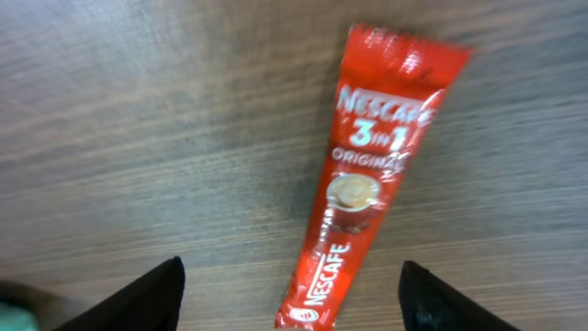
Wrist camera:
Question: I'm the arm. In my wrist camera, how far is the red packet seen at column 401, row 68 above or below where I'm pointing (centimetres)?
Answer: 6.1cm up.

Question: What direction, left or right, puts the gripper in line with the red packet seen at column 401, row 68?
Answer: Right.

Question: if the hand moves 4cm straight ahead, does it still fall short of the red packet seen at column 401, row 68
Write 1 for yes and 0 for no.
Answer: 0

